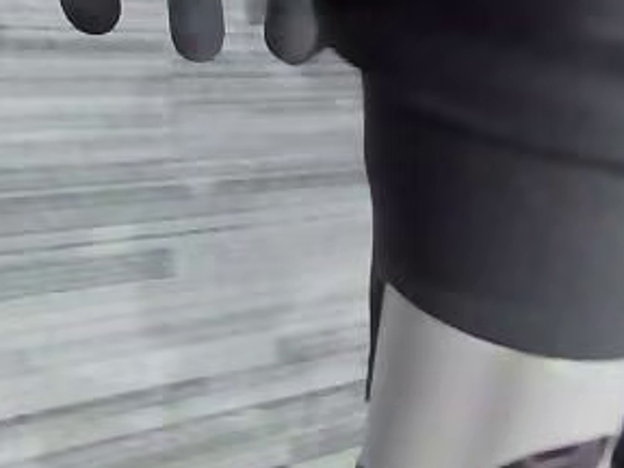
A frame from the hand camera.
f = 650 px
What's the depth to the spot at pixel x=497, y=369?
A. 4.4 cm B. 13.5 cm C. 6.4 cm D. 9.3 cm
C

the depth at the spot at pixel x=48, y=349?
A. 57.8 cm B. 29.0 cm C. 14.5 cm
A

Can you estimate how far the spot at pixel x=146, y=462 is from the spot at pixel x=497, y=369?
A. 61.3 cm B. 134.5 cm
A

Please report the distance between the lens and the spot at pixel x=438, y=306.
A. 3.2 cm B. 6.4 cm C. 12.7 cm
B

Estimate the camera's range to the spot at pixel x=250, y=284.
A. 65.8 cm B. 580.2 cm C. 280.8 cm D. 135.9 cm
A

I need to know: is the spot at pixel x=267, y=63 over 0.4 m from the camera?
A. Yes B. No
A

